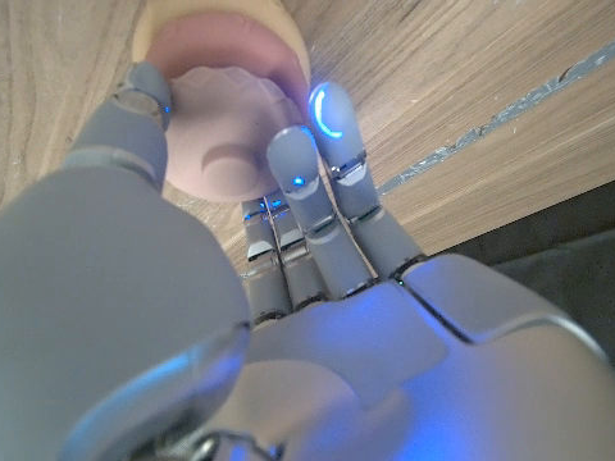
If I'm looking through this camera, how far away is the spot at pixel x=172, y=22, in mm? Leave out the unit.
119
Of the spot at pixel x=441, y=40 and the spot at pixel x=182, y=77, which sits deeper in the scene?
spot at pixel x=441, y=40
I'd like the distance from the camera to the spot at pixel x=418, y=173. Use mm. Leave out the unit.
285
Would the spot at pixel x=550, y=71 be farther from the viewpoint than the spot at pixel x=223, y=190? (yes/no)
Yes.
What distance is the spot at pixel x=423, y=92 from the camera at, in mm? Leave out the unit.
202
